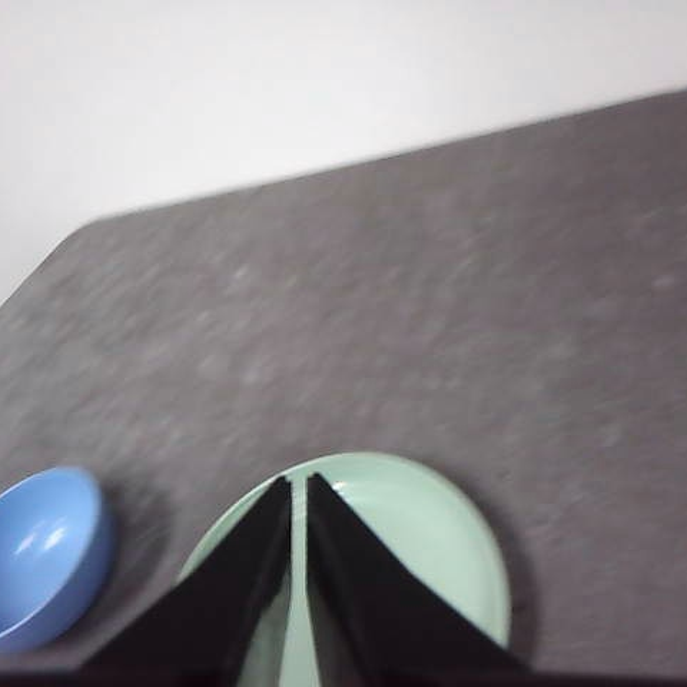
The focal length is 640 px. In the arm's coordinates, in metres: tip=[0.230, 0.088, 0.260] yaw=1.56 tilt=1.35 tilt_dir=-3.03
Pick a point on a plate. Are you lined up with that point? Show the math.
Plate: at (427, 537)
Spot straight below the gripper: below the image
Gap right in the image ≈ -0.029 m
Gap up in the image ≈ 0.156 m
Image right, in the arm's axes = (cos(yaw), sin(yaw)) = (cos(1.56), sin(1.56)) = (0.011, 1.000)
Image up, in the arm's axes = (-sin(yaw), cos(yaw)) = (-1.000, 0.011)
Move = gap right × image right + gap up × image up = -0.029 × (0.011, 1.000) + 0.156 × (-1.000, 0.011) = (-0.156, -0.027) m
Target = tip + move = (0.230, 0.088) + (-0.156, -0.027) = (0.074, 0.061) m
Distance to move = √((-0.156)² + (-0.027)²) = 0.158 m
Lined up (within 0.02 m)? 0.158 ≥ 0.02, so no
